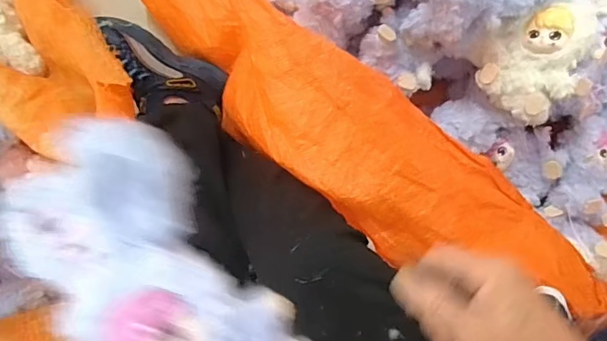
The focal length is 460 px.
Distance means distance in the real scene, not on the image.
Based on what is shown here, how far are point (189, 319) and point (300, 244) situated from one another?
146mm

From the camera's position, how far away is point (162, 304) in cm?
26.1

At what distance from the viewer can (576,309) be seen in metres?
0.435

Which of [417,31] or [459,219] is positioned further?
[417,31]

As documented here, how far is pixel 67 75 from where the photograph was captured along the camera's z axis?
31.10 inches

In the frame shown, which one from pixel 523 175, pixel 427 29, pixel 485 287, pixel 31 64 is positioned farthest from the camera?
pixel 31 64

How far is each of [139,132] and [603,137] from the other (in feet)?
2.145

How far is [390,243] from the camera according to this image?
45.5cm

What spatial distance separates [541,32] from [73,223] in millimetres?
560

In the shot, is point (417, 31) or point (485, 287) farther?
point (417, 31)

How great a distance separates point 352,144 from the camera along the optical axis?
0.431m

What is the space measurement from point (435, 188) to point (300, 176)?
0.439 ft

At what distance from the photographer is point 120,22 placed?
663mm

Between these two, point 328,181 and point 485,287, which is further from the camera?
point 328,181

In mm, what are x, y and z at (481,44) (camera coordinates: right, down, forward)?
(232, -162, 617)

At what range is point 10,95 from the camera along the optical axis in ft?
2.129

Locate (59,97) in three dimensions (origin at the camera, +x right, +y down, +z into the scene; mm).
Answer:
(-347, -102, 661)

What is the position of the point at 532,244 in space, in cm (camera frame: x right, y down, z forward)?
(23.1, 7.6, 46.3)

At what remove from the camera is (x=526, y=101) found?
59.6cm

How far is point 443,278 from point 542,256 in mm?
236

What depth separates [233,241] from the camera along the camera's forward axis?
0.511 m

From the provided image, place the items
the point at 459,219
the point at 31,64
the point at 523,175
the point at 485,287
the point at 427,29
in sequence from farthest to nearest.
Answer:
1. the point at 31,64
2. the point at 523,175
3. the point at 427,29
4. the point at 459,219
5. the point at 485,287

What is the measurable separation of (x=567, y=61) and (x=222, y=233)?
464mm
